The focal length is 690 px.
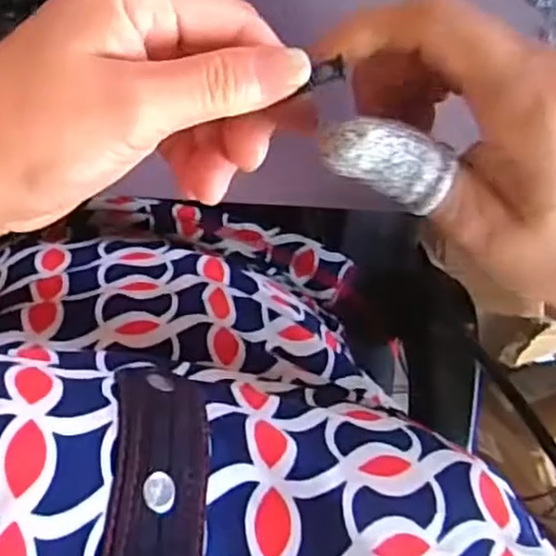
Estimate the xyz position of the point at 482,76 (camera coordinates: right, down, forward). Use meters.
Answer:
(0.060, -0.059, 0.204)

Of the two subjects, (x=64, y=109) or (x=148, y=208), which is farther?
(x=148, y=208)

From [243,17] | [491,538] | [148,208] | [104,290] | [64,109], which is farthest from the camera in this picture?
[148,208]

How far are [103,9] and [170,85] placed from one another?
0.030 m

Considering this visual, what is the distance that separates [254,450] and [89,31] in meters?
0.139

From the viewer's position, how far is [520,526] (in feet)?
0.809

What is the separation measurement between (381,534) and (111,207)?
24.3 centimetres

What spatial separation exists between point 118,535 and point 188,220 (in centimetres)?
23.4

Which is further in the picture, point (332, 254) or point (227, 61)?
point (332, 254)

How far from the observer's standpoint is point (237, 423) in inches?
9.17

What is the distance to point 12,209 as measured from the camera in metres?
0.196

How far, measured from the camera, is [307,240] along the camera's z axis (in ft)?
1.376

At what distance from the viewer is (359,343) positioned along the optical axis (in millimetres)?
490

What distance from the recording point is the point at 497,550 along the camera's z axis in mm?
234

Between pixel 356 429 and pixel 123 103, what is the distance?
0.138 metres

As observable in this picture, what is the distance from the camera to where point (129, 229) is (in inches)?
15.48

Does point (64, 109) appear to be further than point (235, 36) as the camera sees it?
No

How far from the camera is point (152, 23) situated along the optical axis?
0.656 ft

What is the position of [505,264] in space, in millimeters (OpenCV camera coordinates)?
(74, -5, 236)

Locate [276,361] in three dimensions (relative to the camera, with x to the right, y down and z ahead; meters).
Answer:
(-0.001, 0.035, 0.306)

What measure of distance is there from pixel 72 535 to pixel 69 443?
24 millimetres

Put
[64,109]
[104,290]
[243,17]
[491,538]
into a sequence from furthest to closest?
[104,290], [491,538], [243,17], [64,109]

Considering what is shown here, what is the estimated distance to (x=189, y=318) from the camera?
304 millimetres
